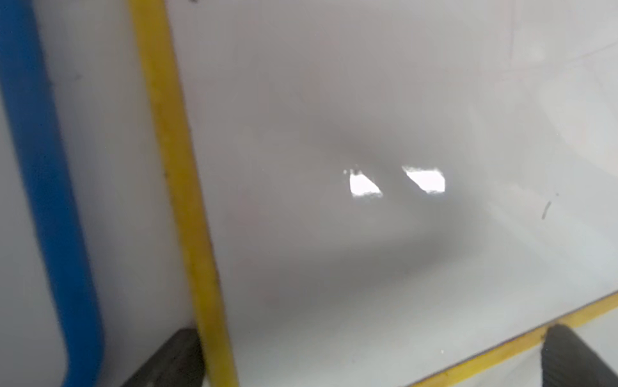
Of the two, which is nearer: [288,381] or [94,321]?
[94,321]

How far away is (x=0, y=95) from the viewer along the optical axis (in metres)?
0.076

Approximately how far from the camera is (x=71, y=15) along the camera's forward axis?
0.241 feet

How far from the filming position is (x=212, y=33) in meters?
0.079

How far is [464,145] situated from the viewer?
103mm

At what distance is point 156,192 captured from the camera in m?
0.090

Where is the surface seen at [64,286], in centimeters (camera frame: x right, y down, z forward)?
(-4.4, 1.5, 9.3)

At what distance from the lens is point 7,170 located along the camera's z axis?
82 mm

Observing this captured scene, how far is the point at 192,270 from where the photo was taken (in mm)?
99

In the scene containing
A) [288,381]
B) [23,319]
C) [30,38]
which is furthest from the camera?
[288,381]

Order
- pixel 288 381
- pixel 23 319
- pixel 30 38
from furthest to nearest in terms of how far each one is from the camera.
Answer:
pixel 288 381, pixel 23 319, pixel 30 38

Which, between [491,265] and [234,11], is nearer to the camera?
[234,11]

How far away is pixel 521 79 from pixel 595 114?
0.098 feet

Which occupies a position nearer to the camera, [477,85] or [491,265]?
[477,85]

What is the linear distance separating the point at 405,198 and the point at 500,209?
3.0 cm

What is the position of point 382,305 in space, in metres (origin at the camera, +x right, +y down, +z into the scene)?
(0.020, 0.026, 0.116)

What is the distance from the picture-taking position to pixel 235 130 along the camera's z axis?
0.088 m

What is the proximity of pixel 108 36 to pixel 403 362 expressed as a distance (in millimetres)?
105

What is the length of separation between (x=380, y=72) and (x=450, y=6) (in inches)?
0.84

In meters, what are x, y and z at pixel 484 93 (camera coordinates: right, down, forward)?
(0.043, -0.023, 0.098)

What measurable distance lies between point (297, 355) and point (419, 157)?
54 millimetres

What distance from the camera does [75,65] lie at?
7.7 cm
